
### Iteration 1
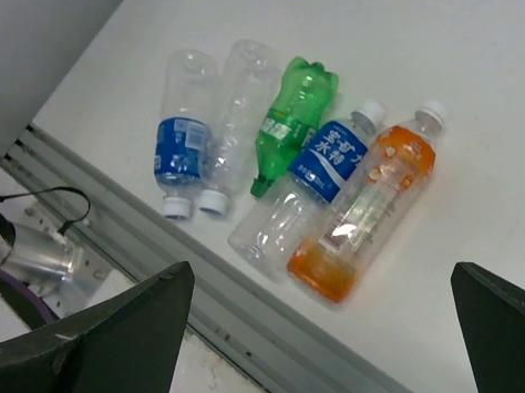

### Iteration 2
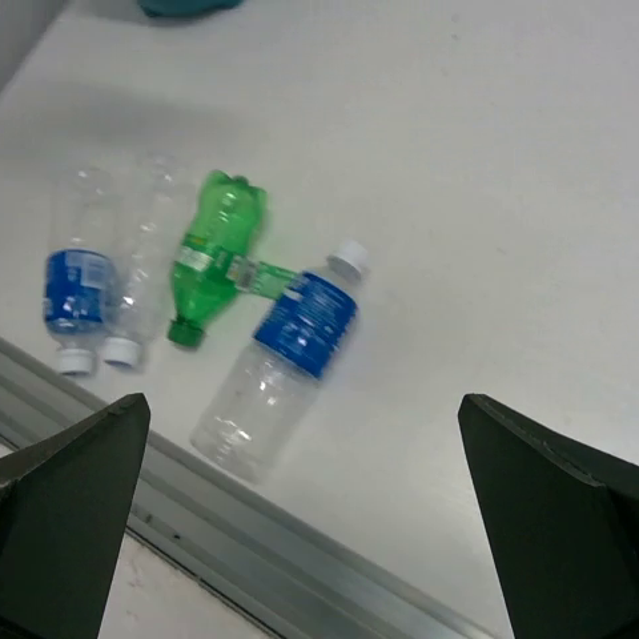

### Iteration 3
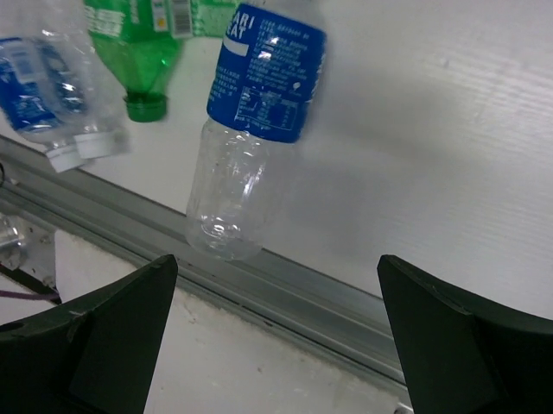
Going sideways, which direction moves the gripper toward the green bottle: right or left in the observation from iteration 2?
left
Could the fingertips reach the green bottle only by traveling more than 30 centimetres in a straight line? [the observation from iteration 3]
no
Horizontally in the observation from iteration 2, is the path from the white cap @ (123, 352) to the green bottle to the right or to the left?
right
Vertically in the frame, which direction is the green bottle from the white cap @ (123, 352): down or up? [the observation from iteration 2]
up
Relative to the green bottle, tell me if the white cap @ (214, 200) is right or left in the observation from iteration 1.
left
